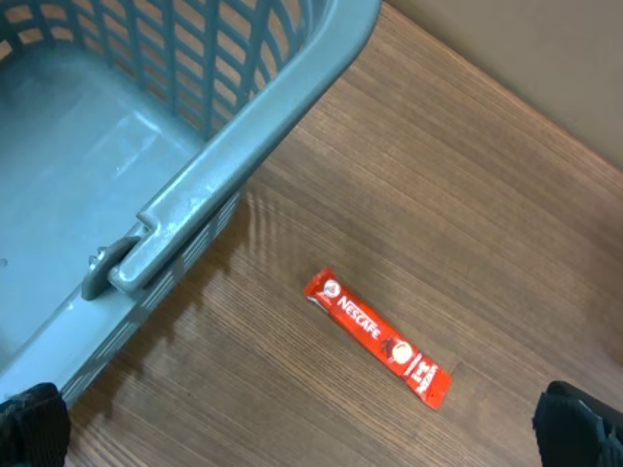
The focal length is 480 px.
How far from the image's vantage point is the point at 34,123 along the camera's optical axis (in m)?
0.405

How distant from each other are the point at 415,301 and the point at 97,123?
0.330m

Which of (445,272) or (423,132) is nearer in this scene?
(445,272)

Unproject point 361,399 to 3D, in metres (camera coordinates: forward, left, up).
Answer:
(0.411, -0.043, -0.145)

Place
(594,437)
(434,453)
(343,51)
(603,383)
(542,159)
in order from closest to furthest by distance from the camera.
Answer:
(594,437) < (343,51) < (434,453) < (603,383) < (542,159)

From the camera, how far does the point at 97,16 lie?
0.358 meters

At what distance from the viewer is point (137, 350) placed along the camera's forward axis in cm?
39.3

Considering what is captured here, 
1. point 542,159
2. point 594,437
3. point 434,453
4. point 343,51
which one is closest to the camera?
point 594,437

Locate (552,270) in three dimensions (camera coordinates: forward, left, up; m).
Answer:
(0.476, -0.241, -0.037)

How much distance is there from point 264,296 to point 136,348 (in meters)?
0.116

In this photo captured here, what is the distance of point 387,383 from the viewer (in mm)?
419

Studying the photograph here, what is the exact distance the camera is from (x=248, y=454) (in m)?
0.385

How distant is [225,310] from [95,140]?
0.187 meters

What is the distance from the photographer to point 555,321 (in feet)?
1.515

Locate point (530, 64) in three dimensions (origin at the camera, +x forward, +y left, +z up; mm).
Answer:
(492, -225, 174)

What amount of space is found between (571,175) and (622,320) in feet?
0.515

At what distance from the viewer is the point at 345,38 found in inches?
6.19

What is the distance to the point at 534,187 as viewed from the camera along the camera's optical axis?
500 millimetres

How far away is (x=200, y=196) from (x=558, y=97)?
1.594ft

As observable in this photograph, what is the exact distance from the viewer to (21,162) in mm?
396

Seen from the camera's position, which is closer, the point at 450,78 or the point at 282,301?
the point at 282,301

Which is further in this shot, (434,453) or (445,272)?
(445,272)

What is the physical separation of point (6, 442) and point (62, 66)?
428 mm
